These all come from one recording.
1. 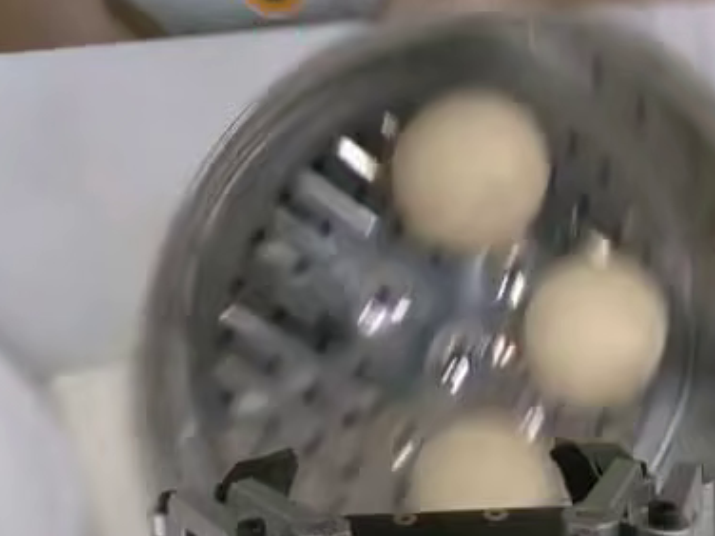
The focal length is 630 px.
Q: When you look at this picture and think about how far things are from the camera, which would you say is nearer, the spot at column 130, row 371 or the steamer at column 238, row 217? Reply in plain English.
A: It looks like the spot at column 130, row 371 is nearer.
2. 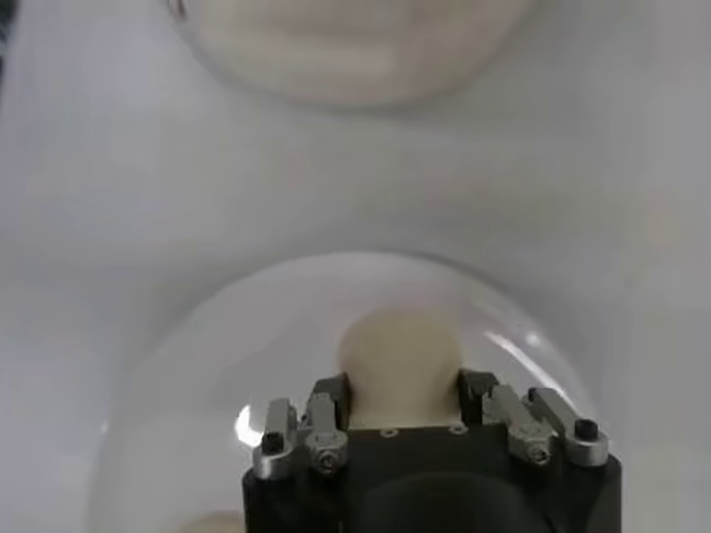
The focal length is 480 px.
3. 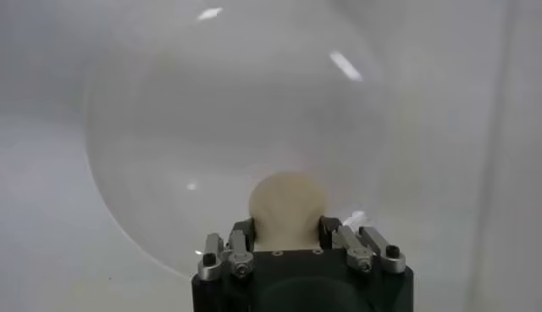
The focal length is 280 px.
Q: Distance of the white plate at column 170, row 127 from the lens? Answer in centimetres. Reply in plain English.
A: I'd say 29.2 cm.
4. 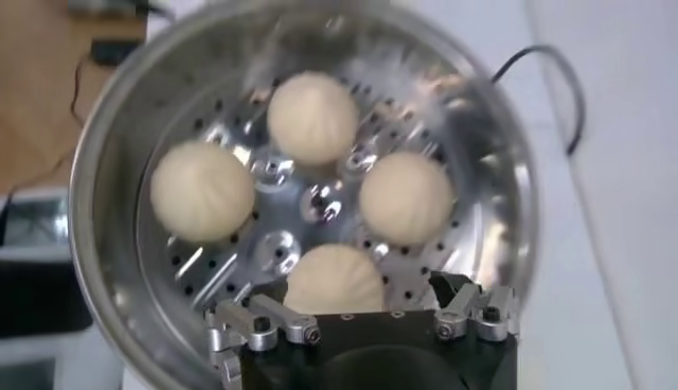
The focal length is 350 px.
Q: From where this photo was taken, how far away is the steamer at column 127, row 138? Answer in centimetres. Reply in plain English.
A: It's 24.9 cm away.
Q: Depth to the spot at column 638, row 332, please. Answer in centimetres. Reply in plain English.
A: It's roughly 42.4 cm from the lens.
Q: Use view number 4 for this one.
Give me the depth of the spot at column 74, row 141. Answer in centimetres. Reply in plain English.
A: Estimated at 118.0 cm.
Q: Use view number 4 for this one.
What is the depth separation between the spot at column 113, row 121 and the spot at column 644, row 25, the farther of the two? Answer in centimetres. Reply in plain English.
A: My estimate is 17.8 cm.
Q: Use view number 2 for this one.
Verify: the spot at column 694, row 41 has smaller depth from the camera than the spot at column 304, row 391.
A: nope
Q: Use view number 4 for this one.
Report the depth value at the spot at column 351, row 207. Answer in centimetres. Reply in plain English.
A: Roughly 29.8 cm from the viewpoint.
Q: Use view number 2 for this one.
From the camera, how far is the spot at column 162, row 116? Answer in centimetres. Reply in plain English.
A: I'd estimate 32.5 cm.
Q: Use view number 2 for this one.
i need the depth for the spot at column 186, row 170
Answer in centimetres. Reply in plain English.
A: It's about 32.2 cm away.
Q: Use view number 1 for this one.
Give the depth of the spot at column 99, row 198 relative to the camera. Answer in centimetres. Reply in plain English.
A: Somewhere near 42.9 cm.
